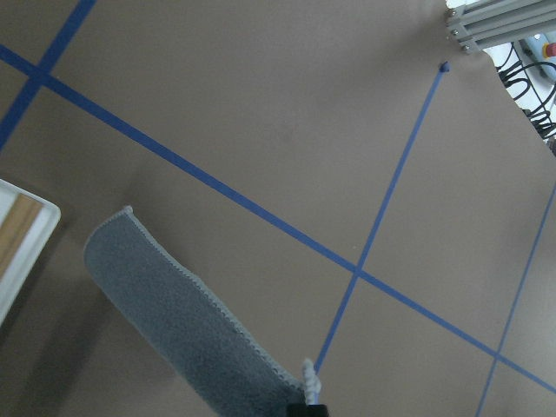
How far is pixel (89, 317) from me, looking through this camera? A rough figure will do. 36 cm
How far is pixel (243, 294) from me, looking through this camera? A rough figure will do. 44 cm
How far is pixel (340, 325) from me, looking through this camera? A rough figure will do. 52 cm
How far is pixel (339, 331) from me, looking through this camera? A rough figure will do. 52 cm
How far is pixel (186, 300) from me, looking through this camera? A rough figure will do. 24 cm
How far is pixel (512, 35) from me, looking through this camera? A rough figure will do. 54 cm
